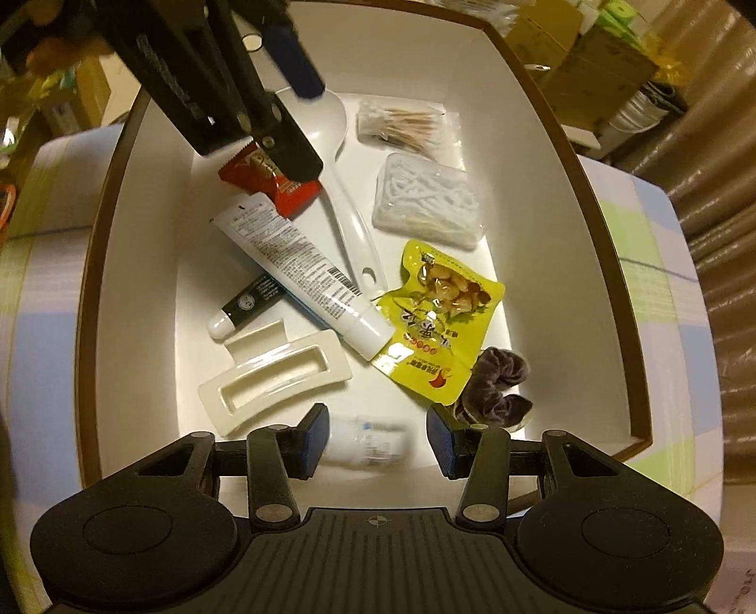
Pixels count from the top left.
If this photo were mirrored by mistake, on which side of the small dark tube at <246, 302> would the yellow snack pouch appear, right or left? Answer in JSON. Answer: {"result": "left"}
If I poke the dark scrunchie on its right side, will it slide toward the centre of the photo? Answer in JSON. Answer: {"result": "yes"}
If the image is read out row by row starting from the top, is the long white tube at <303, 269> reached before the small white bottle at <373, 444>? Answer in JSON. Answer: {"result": "yes"}
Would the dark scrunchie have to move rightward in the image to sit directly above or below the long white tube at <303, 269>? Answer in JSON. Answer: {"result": "no"}
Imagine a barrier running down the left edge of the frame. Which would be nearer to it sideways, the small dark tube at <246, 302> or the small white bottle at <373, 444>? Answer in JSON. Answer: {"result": "the small dark tube"}
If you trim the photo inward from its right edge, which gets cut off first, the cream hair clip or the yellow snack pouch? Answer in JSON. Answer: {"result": "the yellow snack pouch"}
